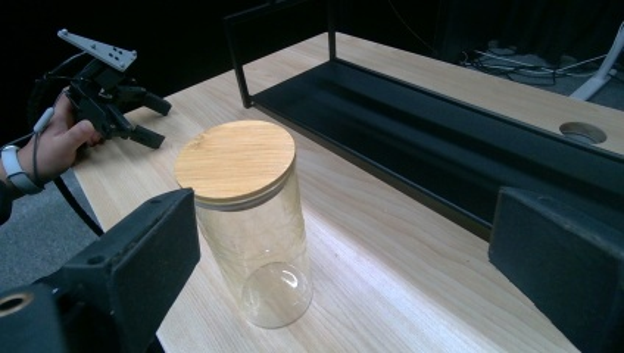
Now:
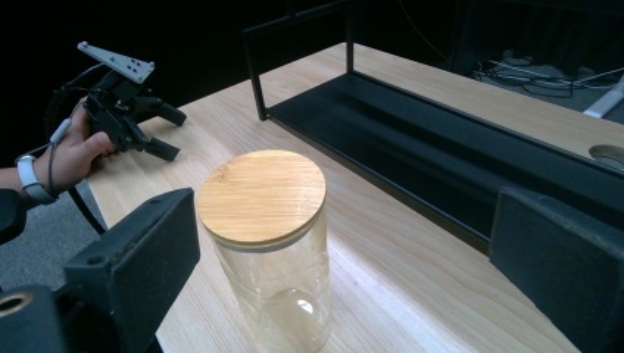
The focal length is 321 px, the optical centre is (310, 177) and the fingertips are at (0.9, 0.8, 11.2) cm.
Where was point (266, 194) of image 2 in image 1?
[239, 158]
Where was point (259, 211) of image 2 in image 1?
[232, 172]
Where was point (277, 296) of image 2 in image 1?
[253, 256]
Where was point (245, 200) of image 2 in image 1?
[218, 164]
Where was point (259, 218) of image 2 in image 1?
[232, 178]
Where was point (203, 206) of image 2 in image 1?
[179, 170]
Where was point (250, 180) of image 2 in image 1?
[225, 146]
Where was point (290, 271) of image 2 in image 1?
[264, 230]
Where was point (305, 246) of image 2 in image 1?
[277, 205]
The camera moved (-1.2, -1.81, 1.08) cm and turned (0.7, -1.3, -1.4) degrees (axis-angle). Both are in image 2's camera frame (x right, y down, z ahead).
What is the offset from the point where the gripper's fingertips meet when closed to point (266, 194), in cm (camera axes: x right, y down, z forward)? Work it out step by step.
Match in image 1: (239, 158)
Lens distortion: small
With the camera's turn undone = (239, 158) rotated by (-0.7, 1.3, 1.4) degrees = (247, 160)
Disparity in y = 160 - 194 = -34 px
Pixels from centre = 160 - 177 = -17 px
Depth = (focal length · move down - pixels from centre · move ahead) / disparity = (321 · (-1.81) - (-17) · 1.08) / (-34) = (-581.01 - (-18.36)) / (-34) = -562.65 / (-34) = 16.5 cm
Right of the camera = (x - centre x) · depth / focal length = (266 - 310) · 16.5 / 321 = -2.3 cm
Down from the camera = (y - centre y) · depth / focal length = (194 - 177) · 16.5 / 321 = 0.9 cm
From the fingertips = (right, down, depth) - fingertips = (-2.3, 0.9, 16.5) - (0.9, 0.8, 11.2) = (-3.2, 0.1, 5.3) cm
Between the fingers? no
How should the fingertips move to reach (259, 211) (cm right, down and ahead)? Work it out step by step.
Match in image 1: (232, 172)
Lens distortion: small
With the camera's turn undone = (232, 172) rotated by (-0.7, 1.3, 1.4) degrees = (240, 174)
Disparity in y = 174 - 211 = -37 px
Pixels from centre = 174 - 177 = -3 px
Depth = (focal length · move down - pixels from centre · move ahead) / disparity = (321 · (-1.81) - (-3) · 1.08) / (-37) = (-581.01 - (-3.24)) / (-37) = -577.77 / (-37) = 15.6 cm
Right of the camera = (x - centre x) · depth / focal length = (259 - 310) · 15.6 / 321 = -2.5 cm
Down from the camera = (y - centre y) · depth / focal length = (211 - 177) · 15.6 / 321 = 1.7 cm
From the fingertips = (right, down, depth) - fingertips = (-2.5, 1.7, 15.6) - (0.9, 0.8, 11.2) = (-3.4, 0.9, 4.4) cm
Between the fingers? no
